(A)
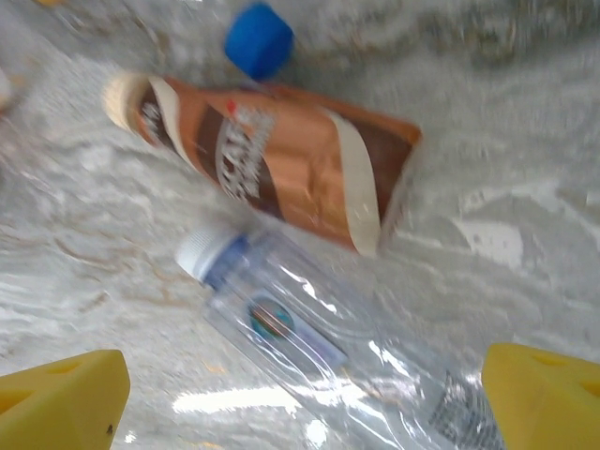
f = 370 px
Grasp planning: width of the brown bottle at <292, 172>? 5.1 cm.
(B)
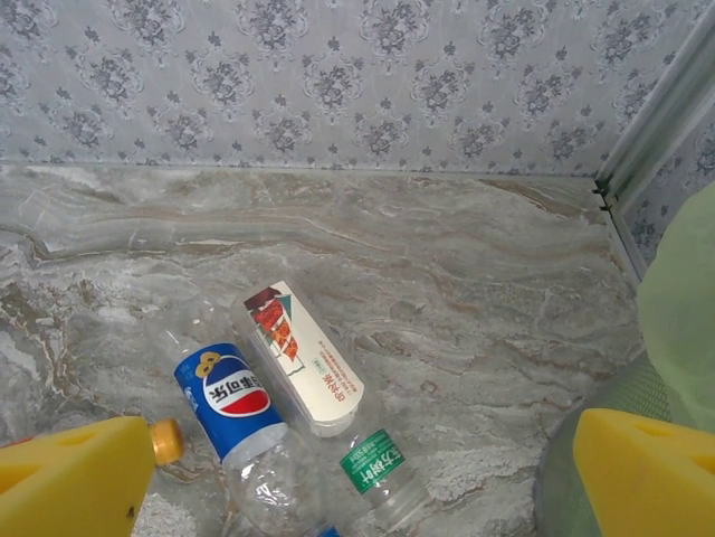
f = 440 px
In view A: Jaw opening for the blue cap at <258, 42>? 3.0 cm.
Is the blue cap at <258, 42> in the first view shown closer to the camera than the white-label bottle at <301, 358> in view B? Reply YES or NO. YES.
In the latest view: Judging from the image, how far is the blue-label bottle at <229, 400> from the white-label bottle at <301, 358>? 5.8 cm.
